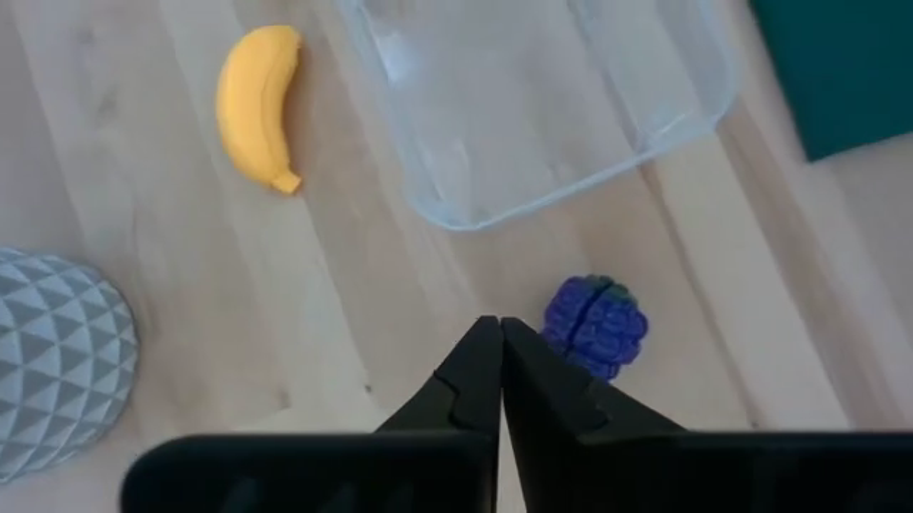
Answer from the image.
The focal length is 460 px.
If the white patterned pot at column 67, row 334 were pushed sideways toward the image's middle, would it go left or right?
right
In the camera image, if the gripper moves a little to the left, is it moving away from or toward the banana?
toward
